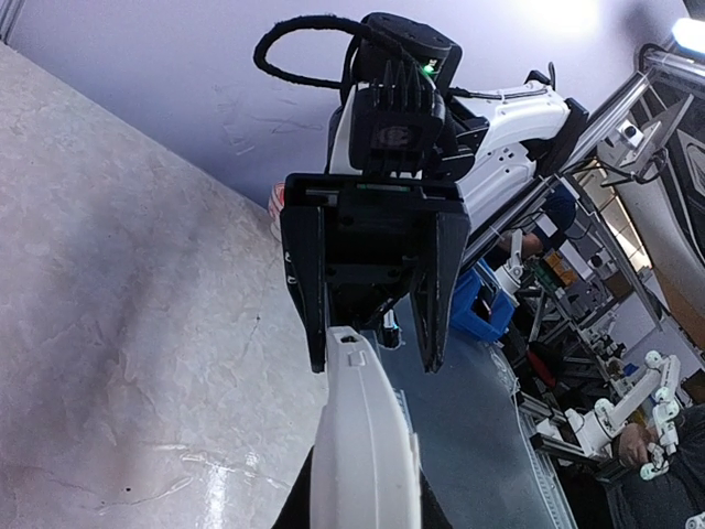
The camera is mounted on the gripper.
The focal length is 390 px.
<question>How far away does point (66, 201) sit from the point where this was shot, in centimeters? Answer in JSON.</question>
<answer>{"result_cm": 32.0}</answer>
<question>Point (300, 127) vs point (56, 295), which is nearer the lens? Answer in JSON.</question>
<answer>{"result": "point (56, 295)"}</answer>
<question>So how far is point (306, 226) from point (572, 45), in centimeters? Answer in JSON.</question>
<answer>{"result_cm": 68.8}</answer>
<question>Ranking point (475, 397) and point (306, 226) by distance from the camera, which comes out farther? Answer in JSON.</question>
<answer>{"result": "point (475, 397)"}</answer>
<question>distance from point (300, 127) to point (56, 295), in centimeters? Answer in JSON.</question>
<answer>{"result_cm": 47.3}</answer>
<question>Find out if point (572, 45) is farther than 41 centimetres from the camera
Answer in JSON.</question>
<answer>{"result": true}</answer>
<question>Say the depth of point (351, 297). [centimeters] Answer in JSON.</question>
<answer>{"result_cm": 23.9}</answer>
